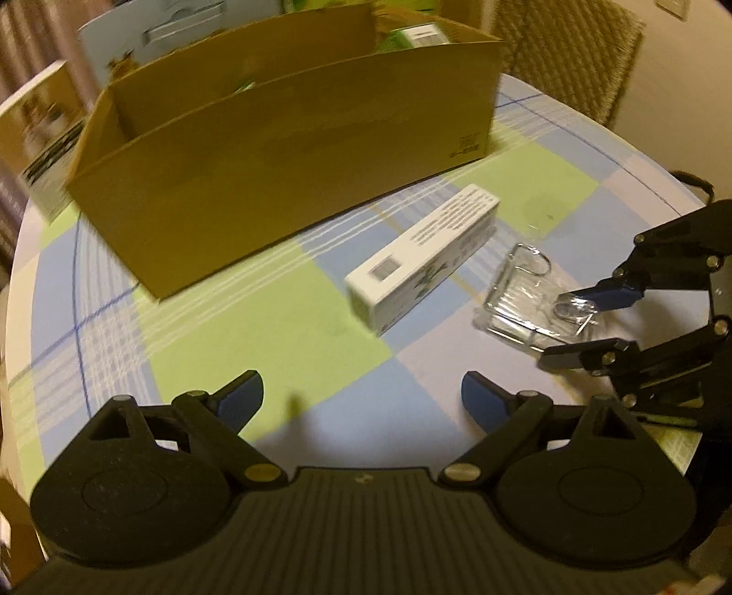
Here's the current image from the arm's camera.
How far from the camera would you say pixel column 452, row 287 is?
23.0 cm
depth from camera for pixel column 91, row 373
20.2 cm
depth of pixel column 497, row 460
6.3 cm
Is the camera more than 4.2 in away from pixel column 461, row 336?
yes
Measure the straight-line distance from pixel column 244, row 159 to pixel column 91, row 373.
20.5 cm
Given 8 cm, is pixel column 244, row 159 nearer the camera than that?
no
